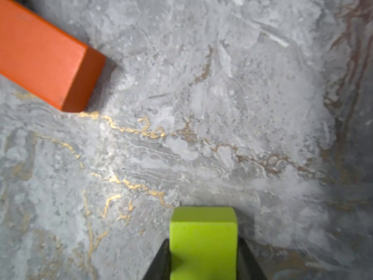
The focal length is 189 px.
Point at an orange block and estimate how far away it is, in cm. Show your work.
Position in the image: (22, 44)
Edge pixels: (4, 76), (40, 17)
Size in the image = √((40 − 4)² + (76 − 17)²) = 69 px
Physical size ≈ 2.8 cm
Depth = focal length × physical size / size in the image = 189 × 2.8 / 69 = 7.7 cm
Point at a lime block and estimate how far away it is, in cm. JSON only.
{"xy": [203, 226], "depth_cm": 7.8}
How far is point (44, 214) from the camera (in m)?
0.098
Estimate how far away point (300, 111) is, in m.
0.089
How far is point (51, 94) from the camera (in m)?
0.079
